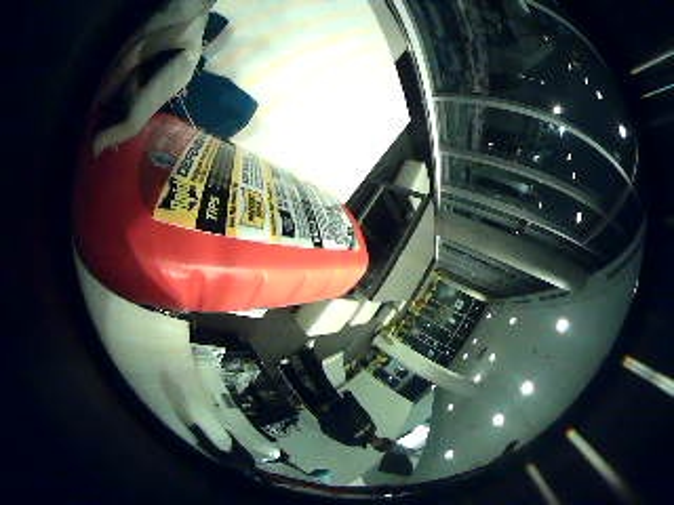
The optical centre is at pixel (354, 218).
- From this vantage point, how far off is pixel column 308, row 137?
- ~0.35 metres
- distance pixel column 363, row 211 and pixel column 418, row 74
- ~1.57 metres
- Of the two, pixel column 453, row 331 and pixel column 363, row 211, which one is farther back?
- pixel column 453, row 331
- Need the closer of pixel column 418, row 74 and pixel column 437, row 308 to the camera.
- pixel column 418, row 74
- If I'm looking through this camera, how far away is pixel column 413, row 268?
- ~1.53 metres
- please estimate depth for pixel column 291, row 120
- ~0.30 metres
